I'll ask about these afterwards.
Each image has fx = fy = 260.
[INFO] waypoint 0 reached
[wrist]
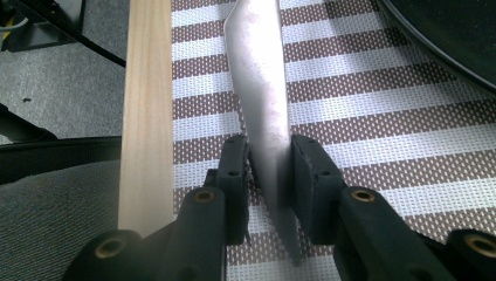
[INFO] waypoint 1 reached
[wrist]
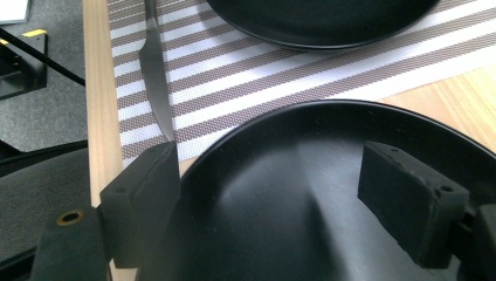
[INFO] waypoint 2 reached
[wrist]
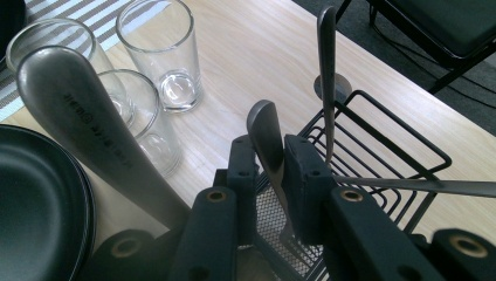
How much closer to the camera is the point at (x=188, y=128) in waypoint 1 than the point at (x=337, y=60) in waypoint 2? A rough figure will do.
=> 15 centimetres
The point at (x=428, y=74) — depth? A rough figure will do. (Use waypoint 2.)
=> 118 centimetres
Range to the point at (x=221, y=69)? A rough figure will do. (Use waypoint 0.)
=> 13 centimetres
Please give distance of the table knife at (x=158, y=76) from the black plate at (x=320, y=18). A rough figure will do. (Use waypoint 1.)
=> 15 centimetres
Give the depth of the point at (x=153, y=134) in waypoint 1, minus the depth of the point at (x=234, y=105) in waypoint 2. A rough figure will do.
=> -11 centimetres
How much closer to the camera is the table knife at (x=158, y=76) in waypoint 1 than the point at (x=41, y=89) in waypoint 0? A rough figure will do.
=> 75 centimetres
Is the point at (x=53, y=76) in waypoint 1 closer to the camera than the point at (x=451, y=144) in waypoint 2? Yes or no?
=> no
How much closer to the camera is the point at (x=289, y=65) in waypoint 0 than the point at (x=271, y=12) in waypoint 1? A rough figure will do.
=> 9 centimetres
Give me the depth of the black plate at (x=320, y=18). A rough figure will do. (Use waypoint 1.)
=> 21 centimetres
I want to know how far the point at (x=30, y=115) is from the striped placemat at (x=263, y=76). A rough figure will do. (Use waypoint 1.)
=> 119 centimetres
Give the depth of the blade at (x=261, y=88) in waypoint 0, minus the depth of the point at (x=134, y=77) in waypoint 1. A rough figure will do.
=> -12 centimetres
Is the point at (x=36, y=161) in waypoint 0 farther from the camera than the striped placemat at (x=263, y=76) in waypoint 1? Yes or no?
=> yes
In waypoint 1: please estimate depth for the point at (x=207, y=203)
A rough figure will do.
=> 15 centimetres
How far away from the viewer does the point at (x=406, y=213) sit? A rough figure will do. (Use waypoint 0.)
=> 10 centimetres
